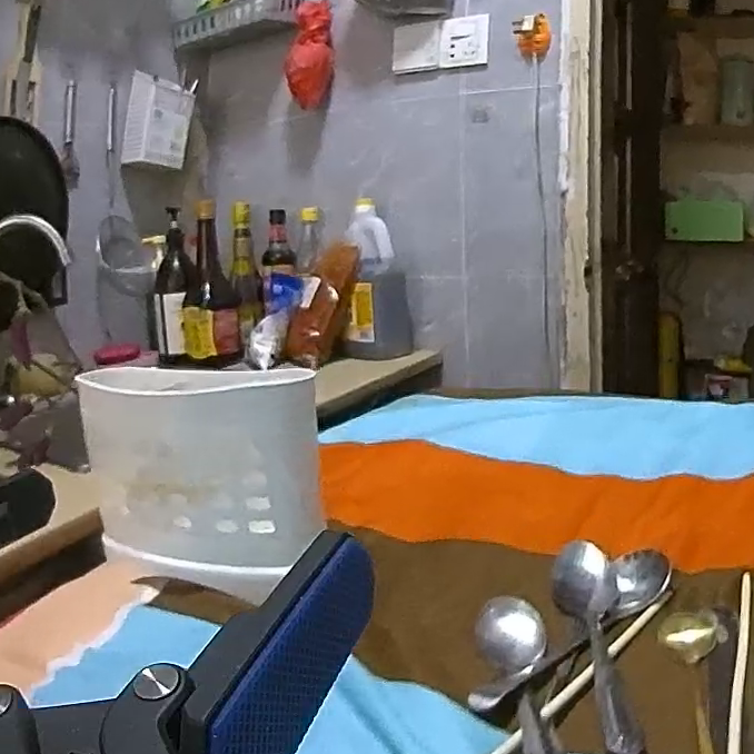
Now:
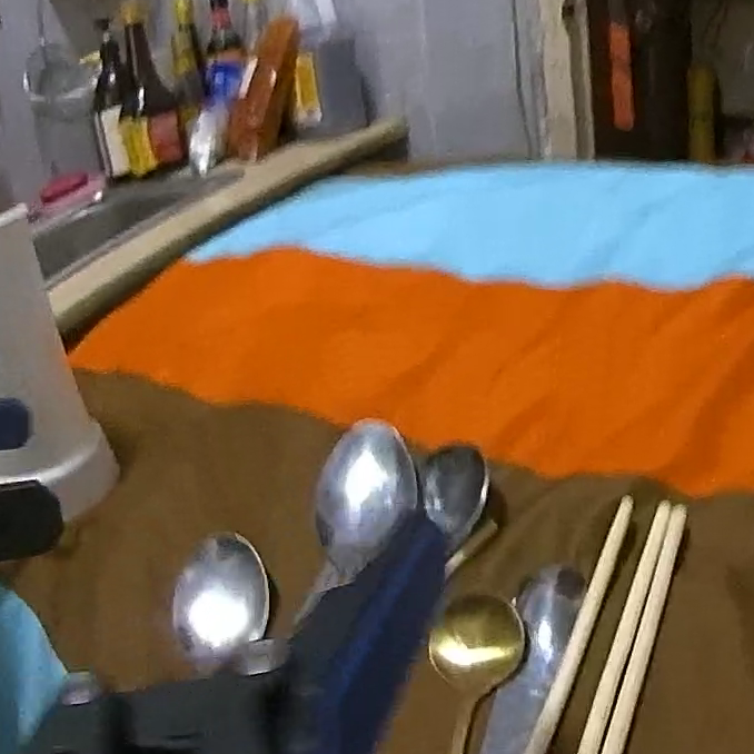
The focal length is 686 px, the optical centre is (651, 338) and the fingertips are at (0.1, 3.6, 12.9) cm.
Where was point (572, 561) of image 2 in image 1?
[723, 603]
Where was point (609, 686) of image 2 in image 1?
out of view
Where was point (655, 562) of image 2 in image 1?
out of view
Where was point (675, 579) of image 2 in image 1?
out of view
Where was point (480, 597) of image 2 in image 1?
[683, 616]
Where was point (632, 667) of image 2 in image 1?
out of view
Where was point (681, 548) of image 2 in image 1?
out of view
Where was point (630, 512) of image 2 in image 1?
[749, 579]
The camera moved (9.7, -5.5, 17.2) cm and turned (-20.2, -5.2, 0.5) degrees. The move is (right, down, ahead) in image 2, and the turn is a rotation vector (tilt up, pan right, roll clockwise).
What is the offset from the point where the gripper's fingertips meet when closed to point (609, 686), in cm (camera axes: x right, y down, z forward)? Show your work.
In image 1: out of view, so can't triangulate
Depth by eye ≈ 15.9 cm
Right of the camera ≈ -1.1 cm
Down from the camera ≈ 8.9 cm
Offset = (right, down, depth) - fingertips = (-1.1, 8.9, 15.9) - (0.1, 3.6, 12.9) = (-1.2, 5.3, 3.0) cm
Between the fingers? no
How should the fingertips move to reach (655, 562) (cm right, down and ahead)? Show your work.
In image 1: out of view, so can't triangulate
Depth by eye ≈ 19.7 cm
Right of the camera ≈ 0.1 cm
Down from the camera ≈ 6.7 cm
Offset = (right, down, depth) - fingertips = (0.1, 6.7, 19.7) - (0.1, 3.6, 12.9) = (0.0, 3.1, 6.8) cm
Between the fingers? no
